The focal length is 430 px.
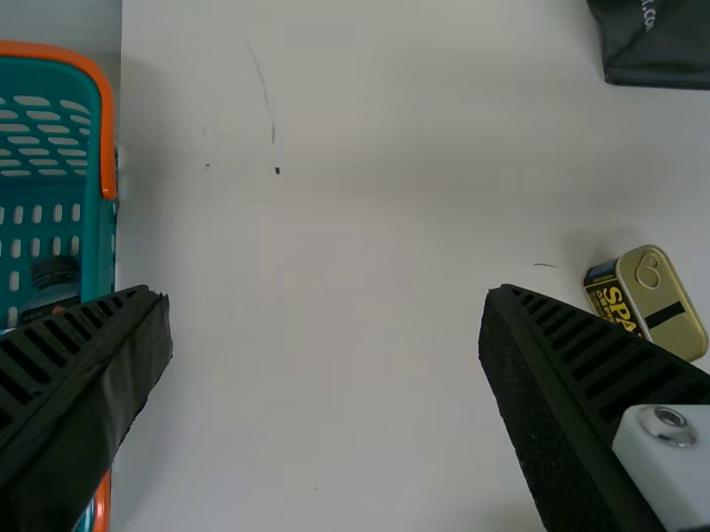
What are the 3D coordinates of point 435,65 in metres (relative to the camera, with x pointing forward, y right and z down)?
(0.429, 0.080, -0.193)

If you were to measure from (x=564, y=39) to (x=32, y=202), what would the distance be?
604 millimetres

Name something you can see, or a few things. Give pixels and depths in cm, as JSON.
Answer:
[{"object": "tin", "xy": [662, 305], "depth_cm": 35.1}, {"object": "teal basket", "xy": [108, 121], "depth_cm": 29.4}]

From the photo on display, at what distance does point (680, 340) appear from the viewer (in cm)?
34.7

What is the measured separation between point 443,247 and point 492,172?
0.093 metres

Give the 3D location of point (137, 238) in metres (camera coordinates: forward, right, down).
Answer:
(0.341, -0.173, -0.016)

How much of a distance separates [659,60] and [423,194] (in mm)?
301

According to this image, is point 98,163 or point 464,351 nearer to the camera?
point 98,163

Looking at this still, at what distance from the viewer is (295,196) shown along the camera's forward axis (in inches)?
14.62

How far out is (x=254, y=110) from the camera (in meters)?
0.383

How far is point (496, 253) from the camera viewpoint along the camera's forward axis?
0.393 metres

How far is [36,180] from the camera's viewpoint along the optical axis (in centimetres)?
45.7

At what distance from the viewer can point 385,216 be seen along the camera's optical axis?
38.2cm

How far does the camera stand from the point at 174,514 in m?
0.300

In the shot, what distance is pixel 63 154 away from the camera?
422mm

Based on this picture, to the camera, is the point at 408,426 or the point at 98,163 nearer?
the point at 98,163

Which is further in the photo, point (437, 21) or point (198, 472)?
point (437, 21)
